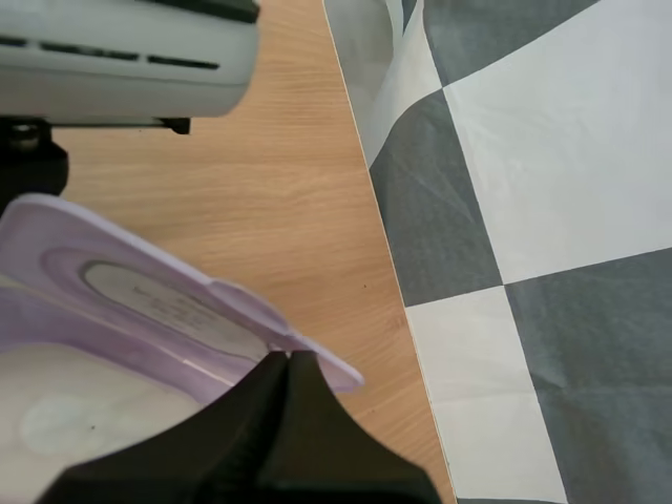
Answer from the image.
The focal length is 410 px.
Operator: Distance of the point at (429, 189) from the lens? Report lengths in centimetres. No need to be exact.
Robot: 32 centimetres.
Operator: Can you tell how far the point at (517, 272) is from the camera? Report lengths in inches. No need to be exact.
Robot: 11 inches.
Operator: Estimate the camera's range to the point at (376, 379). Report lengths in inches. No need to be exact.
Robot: 12 inches.
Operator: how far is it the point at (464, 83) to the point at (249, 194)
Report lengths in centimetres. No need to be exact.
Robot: 18 centimetres.
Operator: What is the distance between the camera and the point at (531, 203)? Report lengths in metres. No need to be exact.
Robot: 0.28 metres.
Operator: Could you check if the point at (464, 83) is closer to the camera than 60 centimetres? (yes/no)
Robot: Yes.
